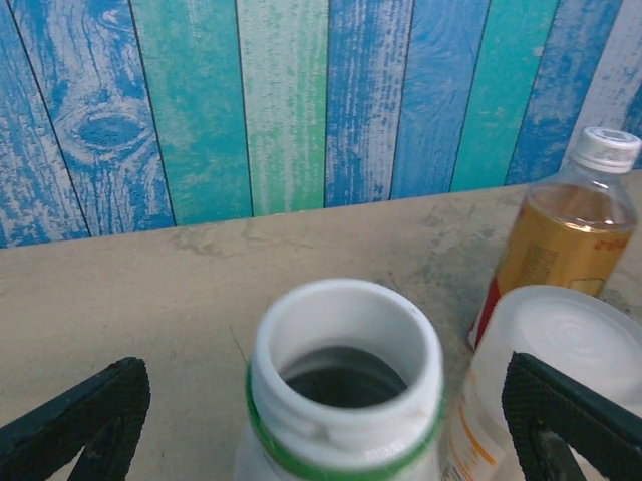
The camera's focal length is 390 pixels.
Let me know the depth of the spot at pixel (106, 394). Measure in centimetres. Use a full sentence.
The spot at pixel (106, 394) appears at a camera distance of 7.9 cm.
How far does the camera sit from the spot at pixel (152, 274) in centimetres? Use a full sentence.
The picture puts the spot at pixel (152, 274) at a depth of 38.9 cm.
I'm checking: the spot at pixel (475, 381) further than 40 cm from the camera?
no
